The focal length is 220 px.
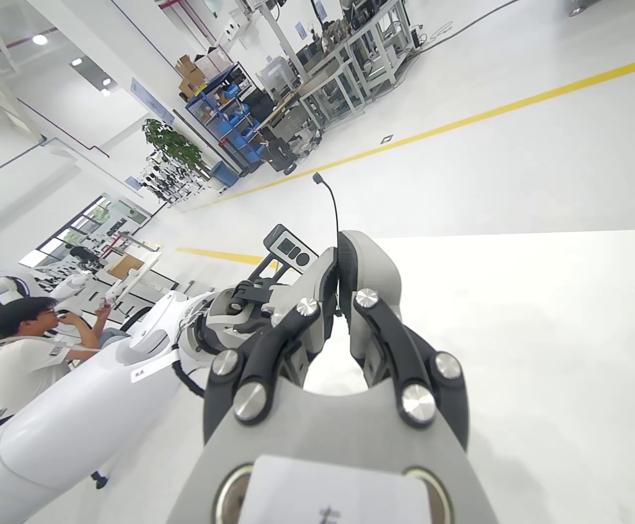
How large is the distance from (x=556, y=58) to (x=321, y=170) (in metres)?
2.31

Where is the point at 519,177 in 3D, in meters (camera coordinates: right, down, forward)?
(1.049, -0.386, 1.265)

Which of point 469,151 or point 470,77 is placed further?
point 470,77

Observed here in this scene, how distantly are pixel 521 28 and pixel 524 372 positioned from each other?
3.51m

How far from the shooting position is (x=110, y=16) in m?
3.59

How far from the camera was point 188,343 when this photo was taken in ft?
0.73

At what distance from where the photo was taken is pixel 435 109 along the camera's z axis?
87.94 inches

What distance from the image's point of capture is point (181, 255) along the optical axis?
13.177 ft

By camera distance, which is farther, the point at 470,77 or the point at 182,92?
the point at 182,92

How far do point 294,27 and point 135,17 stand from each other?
286.3cm

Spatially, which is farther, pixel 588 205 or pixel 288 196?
pixel 288 196

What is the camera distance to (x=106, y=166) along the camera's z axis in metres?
5.24

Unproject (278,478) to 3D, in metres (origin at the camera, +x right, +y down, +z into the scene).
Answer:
(-0.012, 0.048, 0.046)

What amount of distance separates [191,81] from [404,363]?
18.271ft

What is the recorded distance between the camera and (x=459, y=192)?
1.44m

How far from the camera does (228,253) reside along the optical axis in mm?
2901

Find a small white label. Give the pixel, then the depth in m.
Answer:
[140, 373], 0.189 m

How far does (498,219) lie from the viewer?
1186 mm
